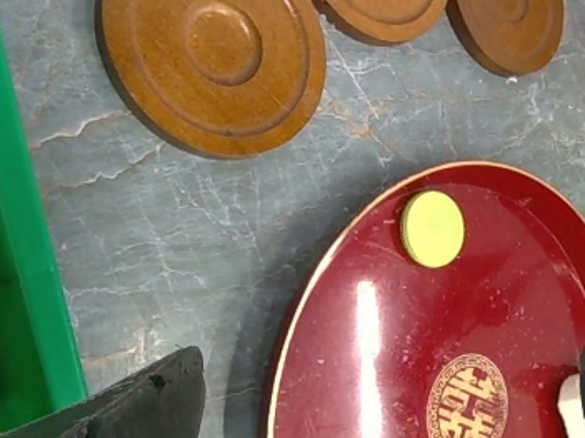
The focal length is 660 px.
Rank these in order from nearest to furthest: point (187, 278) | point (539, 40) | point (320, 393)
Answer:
point (187, 278)
point (320, 393)
point (539, 40)

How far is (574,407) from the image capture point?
40.8 centimetres

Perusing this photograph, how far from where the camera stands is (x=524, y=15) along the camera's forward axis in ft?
1.416

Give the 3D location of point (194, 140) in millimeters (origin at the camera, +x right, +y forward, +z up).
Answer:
(-43, 306, 34)

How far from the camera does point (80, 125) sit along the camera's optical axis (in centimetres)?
29.3

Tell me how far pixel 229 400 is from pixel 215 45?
16.7cm

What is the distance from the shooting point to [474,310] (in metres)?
0.393

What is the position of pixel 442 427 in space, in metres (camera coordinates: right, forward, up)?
(0.089, 0.373, -0.124)

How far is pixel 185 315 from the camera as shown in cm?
30.8

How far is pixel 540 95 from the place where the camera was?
1.467ft

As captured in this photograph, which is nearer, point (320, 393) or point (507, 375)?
point (320, 393)

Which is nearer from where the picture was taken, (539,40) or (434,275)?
(434,275)

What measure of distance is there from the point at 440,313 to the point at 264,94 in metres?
0.162

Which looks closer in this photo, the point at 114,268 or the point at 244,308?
the point at 114,268

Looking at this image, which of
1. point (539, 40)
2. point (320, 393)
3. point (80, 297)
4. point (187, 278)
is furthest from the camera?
point (539, 40)

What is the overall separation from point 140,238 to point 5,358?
78mm

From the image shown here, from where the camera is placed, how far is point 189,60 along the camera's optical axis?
311 mm

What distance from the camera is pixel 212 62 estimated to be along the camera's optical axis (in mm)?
318

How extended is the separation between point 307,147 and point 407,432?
6.64 inches

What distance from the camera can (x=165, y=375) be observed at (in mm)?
132

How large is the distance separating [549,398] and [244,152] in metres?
0.272

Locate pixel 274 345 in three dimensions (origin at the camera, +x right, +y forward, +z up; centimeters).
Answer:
(-0.9, 32.1, -6.2)

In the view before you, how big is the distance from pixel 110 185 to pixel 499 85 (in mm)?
260
